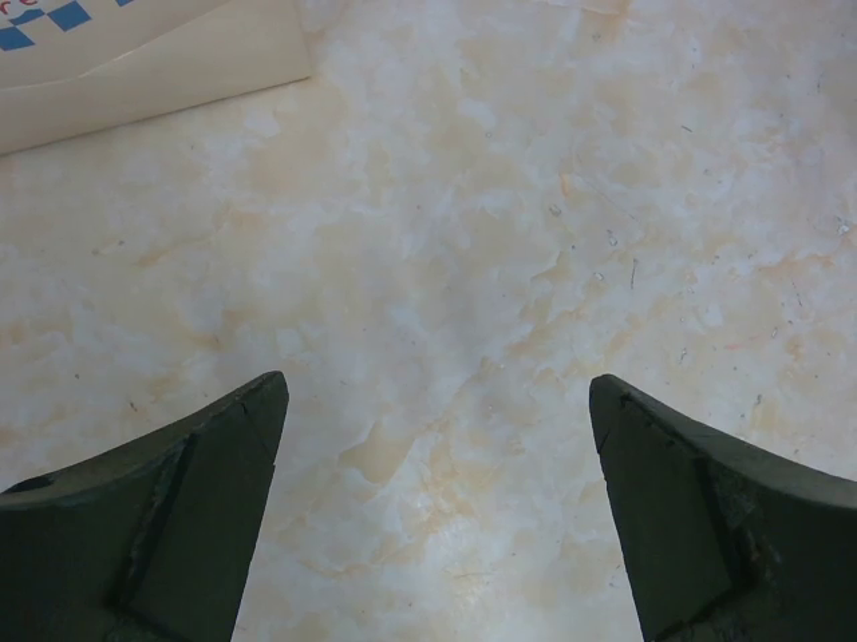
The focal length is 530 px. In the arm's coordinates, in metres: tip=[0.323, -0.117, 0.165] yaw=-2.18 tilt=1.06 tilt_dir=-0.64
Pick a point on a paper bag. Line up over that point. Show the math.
Paper bag: at (87, 66)
Going straight down, the gripper lands at: (427, 405)
Error right in the image ≈ -0.153 m
Error up in the image ≈ 0.144 m
Image right, in the arm's axes = (cos(yaw), sin(yaw)) = (cos(-2.18), sin(-2.18)) = (-0.572, -0.820)
Image up, in the arm's axes = (-sin(yaw), cos(yaw)) = (0.820, -0.572)
Move = error right · image right + error up · image up = -0.153 · (-0.572, -0.820) + 0.144 · (0.820, -0.572) = (0.206, 0.043) m
New position = tip + move = (0.323, -0.117) + (0.206, 0.043) = (0.529, -0.074) m
Distance to move = √(0.206² + 0.043²) = 0.210 m
Lined up to begin with (within 0.02 m)? 0.210 ≥ 0.02, so no
